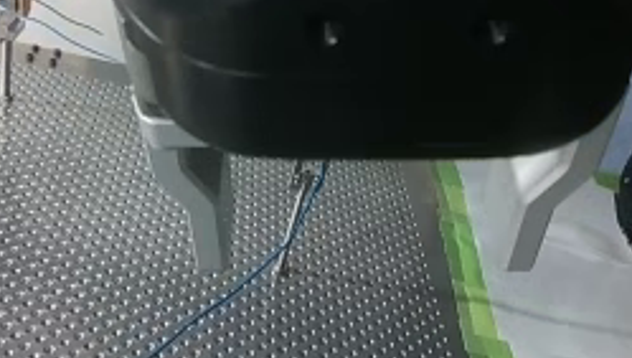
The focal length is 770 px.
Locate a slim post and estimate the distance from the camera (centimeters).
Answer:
(298, 201), 75.5 centimeters

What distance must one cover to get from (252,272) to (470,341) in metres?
0.235

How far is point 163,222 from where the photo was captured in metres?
0.819

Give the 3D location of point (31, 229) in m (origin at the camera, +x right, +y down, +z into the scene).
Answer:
(-0.280, 0.050, 0.754)

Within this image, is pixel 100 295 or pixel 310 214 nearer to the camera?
pixel 100 295

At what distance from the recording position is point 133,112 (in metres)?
0.993

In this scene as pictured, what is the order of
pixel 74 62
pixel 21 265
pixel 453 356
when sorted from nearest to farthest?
pixel 21 265, pixel 453 356, pixel 74 62

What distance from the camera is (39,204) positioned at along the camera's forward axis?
0.790 metres

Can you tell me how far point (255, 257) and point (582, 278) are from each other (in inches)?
16.89

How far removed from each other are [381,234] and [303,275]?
14.2 cm

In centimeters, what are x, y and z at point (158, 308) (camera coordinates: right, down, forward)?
(-14.6, 12.0, 70.9)

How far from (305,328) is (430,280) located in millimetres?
184

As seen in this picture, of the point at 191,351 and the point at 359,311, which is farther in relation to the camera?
the point at 359,311

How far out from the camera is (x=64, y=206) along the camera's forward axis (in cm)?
79.8

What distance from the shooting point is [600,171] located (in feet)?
4.044

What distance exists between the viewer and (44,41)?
152.3 centimetres

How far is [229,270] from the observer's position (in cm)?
78.0

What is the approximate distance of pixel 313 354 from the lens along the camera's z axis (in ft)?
2.329
